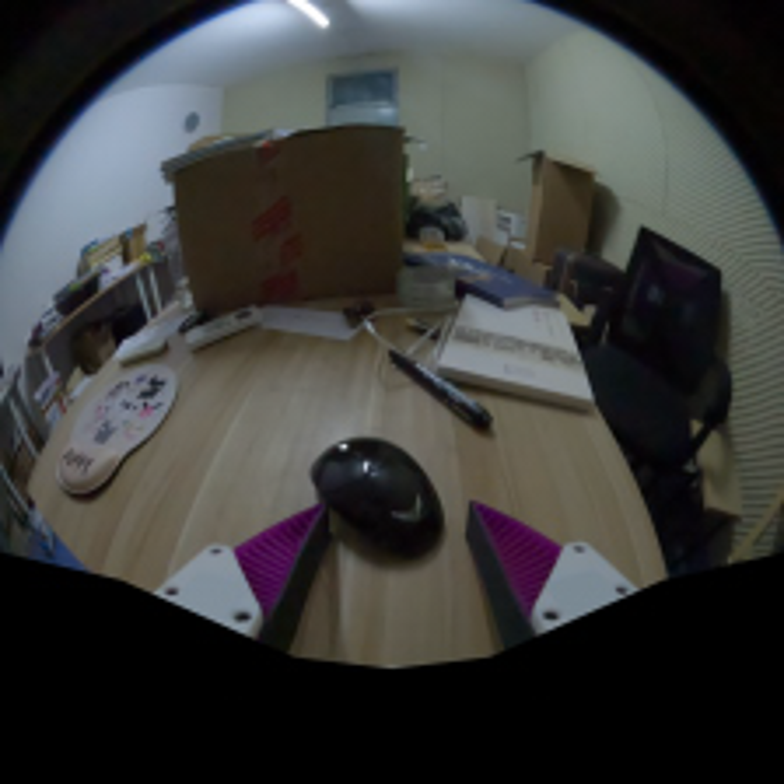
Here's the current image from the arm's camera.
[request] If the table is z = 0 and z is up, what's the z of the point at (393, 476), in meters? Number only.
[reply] 0.04
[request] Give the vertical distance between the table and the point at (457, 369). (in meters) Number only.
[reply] 0.02
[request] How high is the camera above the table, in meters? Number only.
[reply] 0.19
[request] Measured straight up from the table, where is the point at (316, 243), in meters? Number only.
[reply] 0.11
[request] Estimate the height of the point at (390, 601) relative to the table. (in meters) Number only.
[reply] 0.00
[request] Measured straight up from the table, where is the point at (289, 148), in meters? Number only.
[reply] 0.29
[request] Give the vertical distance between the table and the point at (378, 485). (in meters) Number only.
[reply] 0.04
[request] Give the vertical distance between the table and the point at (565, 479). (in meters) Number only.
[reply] 0.00
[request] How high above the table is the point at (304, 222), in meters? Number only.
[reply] 0.15
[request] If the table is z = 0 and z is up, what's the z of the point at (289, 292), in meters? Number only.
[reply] 0.02
